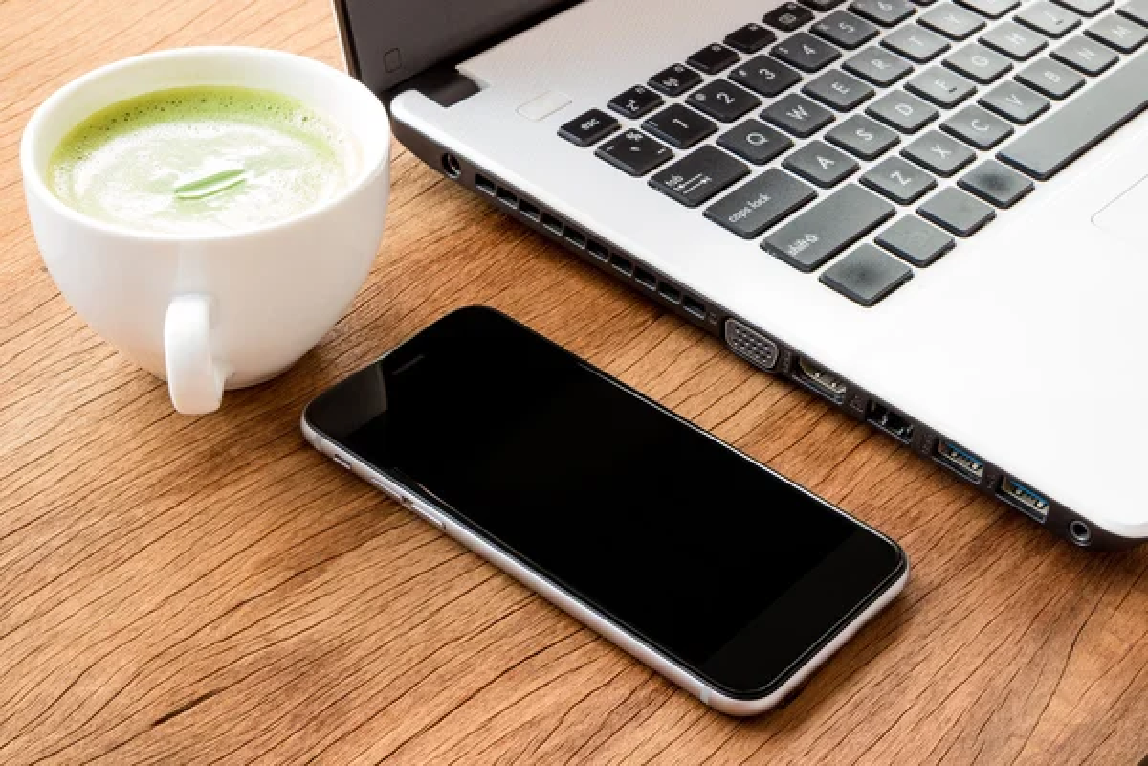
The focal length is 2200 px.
The camera is separated from the coffee cup rim by 0.560 m.
The distance of the white ceramic cup at (213, 274) from the laptop side vent at (594, 251) is about 0.126 m.
Seen from the camera, the green latte lies at a depth of 0.548 m.
Point (441, 519) sits 0.530 m from the camera.
